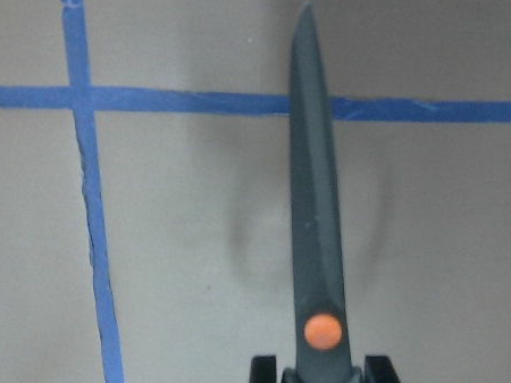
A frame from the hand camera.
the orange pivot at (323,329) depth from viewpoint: 15 cm
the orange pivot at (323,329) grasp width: 1 cm
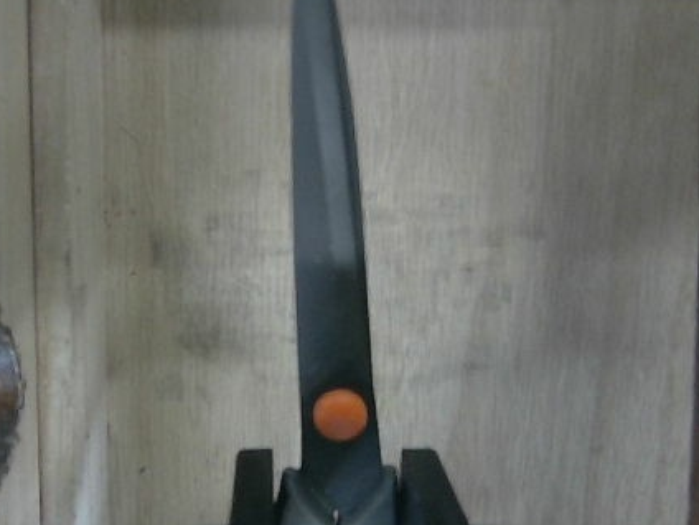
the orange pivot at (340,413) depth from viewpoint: 14 cm
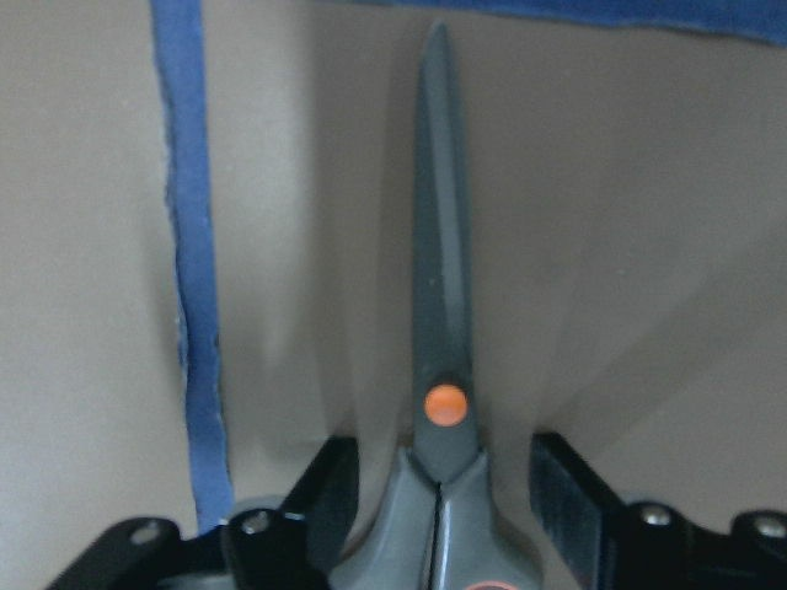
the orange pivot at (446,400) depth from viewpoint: 13 cm
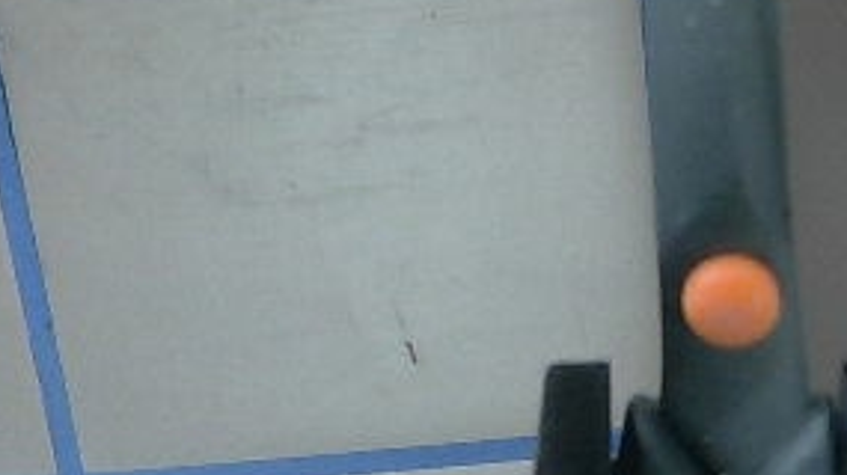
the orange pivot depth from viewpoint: 14 cm
